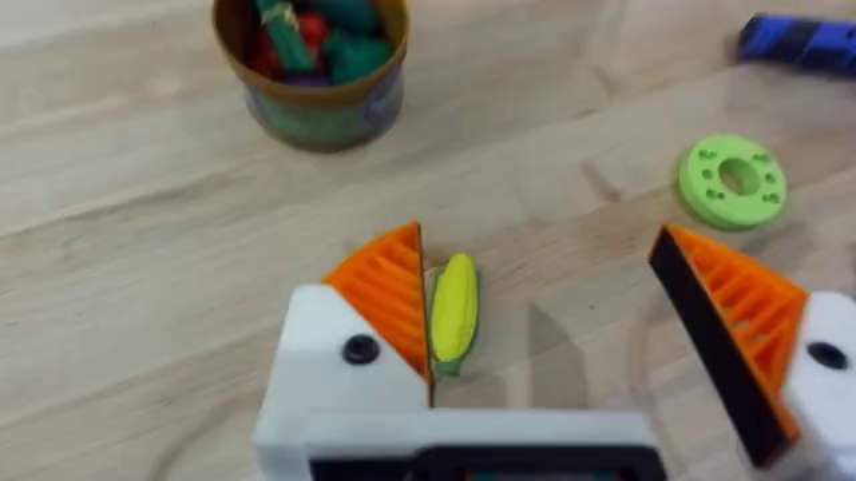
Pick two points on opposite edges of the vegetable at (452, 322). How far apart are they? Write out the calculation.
Physical size ~ 9.6 cm
Edge pixels: (447, 374), (461, 253)
Size in the image = sqrt((461 - 447)**2 + (374 - 253)**2) = 122 px
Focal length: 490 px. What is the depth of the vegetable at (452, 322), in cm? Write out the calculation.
Distance = focal length * physical size / size in the image = 490 * 9.6 / 122 = 38.6 cm
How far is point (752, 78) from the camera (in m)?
0.547
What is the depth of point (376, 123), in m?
0.412
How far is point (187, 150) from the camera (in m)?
0.443
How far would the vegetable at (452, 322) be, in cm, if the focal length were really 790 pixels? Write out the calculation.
Distance = focal length * physical size / size in the image = 790 * 9.6 / 122 = 62.2 cm
